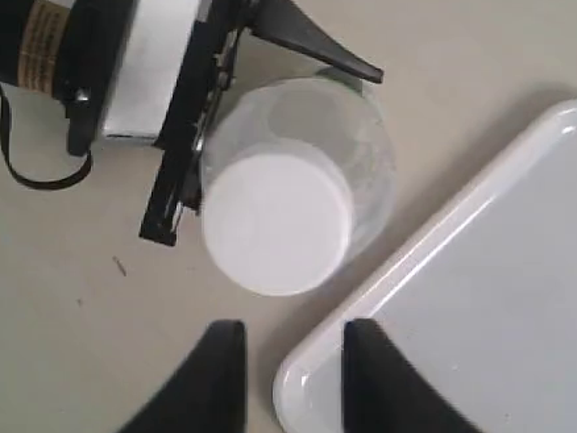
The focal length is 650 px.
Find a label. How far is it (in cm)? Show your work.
Position in the image: (55, 1)
Endpoints: (25, 29), (61, 39)
Apparent span = sqrt((61 - 25)^2 + (39 - 29)^2) = 37 px
True span ≈ 1.7 cm
Distance from the camera = focal length * true span / apparent span = 650 * 1.7 / 37 = 29.9 cm
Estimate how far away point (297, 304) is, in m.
0.38
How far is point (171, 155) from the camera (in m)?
0.33
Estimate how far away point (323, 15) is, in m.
0.40
